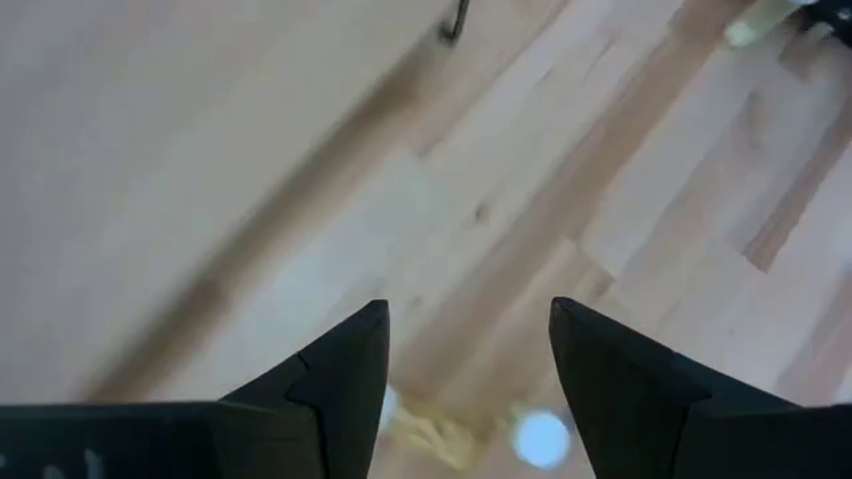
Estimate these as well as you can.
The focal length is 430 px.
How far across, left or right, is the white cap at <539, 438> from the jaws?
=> right by 4.5cm
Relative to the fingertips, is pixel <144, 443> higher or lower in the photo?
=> lower
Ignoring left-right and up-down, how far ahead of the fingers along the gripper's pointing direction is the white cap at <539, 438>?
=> 7.4cm
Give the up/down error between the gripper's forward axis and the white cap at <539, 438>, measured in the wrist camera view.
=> down by 11.1cm
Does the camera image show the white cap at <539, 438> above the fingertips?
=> no
